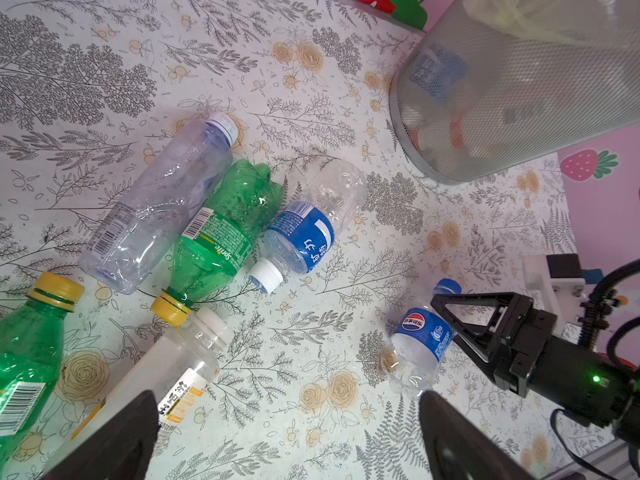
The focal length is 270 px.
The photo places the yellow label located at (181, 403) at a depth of 194 mm.
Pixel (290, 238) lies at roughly 256 mm from the camera.
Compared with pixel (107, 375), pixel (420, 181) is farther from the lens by 235 mm.
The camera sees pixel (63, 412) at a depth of 195 mm.
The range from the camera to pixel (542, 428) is 477 mm.
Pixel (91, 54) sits 256 mm from the camera.
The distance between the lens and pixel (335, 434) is 304 mm.
